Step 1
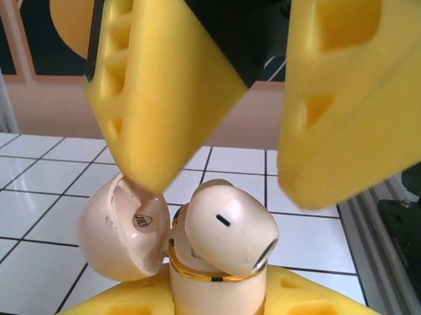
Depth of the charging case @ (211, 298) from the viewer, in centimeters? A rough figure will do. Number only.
7

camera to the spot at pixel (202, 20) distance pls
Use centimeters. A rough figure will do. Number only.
11

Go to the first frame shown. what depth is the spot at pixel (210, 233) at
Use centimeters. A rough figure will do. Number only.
6

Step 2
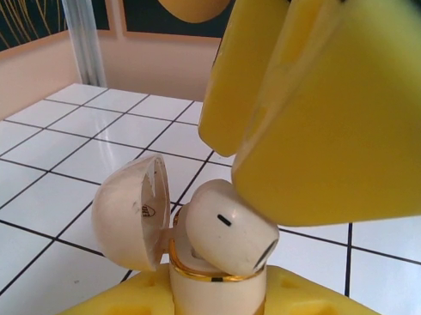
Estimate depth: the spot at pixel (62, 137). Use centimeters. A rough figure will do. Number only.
56

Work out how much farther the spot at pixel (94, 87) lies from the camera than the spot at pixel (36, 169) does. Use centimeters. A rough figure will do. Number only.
27

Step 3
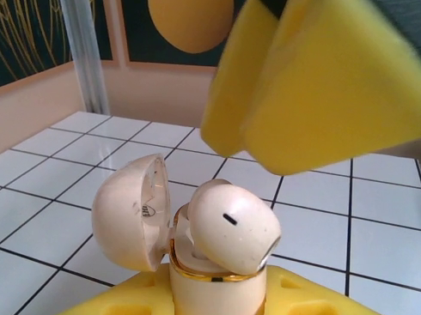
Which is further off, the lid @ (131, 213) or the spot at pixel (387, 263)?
spot at pixel (387, 263)

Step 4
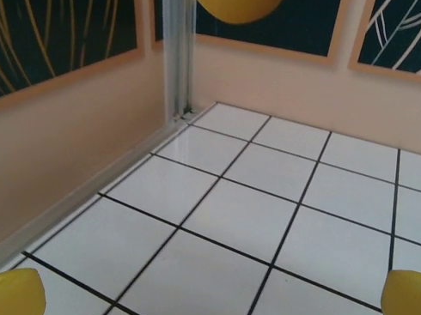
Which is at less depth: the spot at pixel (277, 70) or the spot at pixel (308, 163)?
spot at pixel (308, 163)

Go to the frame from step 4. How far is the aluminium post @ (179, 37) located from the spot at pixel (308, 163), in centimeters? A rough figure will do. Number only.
29

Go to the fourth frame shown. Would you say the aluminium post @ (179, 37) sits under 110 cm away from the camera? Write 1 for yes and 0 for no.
1

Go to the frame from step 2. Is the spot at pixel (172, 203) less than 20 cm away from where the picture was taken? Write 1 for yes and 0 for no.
0

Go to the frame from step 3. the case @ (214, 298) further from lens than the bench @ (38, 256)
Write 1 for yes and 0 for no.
0

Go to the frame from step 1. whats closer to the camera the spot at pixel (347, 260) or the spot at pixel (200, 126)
spot at pixel (200, 126)

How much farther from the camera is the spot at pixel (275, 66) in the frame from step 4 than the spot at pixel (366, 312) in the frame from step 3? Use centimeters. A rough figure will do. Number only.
47

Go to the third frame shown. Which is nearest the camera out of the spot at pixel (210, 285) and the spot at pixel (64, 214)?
spot at pixel (210, 285)

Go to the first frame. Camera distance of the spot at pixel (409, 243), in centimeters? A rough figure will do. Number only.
39

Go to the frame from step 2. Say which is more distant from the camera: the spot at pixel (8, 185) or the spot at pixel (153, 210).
spot at pixel (8, 185)

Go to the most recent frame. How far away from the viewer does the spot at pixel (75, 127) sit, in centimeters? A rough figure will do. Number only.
43

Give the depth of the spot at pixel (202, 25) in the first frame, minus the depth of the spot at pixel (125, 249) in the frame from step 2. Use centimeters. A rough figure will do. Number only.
4

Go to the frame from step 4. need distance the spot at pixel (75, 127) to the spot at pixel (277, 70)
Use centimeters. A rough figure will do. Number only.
31

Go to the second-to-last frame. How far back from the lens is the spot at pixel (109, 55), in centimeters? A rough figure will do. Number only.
77

